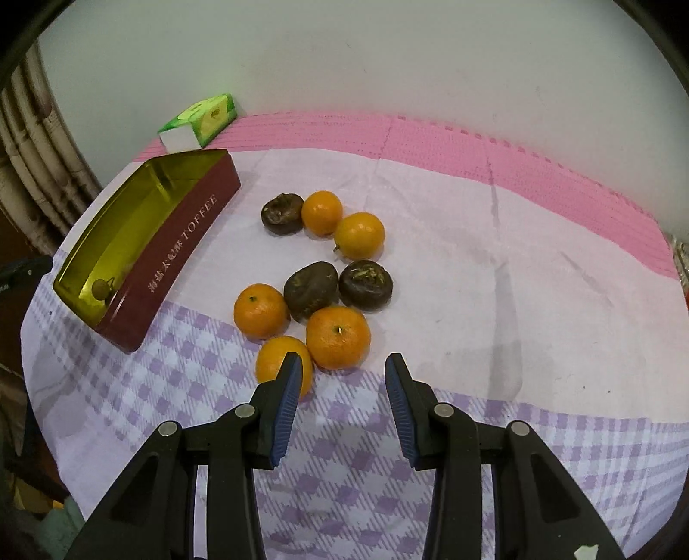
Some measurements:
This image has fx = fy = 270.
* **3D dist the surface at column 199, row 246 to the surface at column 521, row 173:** 411 mm.
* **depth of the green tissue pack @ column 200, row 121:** 329 mm.
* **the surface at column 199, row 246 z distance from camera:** 239 mm.
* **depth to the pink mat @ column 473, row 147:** 309 mm.
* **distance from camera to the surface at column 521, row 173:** 279 mm.
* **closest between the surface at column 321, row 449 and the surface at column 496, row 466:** The surface at column 496, row 466.
